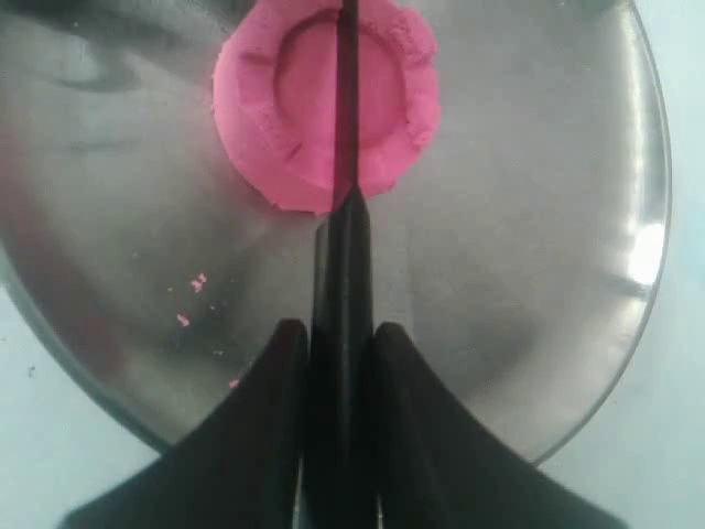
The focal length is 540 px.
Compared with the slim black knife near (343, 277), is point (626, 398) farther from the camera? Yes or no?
Yes
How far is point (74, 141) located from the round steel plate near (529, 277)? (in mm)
Approximately 159 millimeters.
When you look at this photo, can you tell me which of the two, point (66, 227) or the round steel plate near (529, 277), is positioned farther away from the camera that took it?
The more distant is the round steel plate near (529, 277).
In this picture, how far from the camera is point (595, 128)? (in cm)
Roughly 23.3 centimeters.
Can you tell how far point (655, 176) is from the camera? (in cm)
It's about 23.9 centimeters away.
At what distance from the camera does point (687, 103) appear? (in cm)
27.0 centimeters or so.
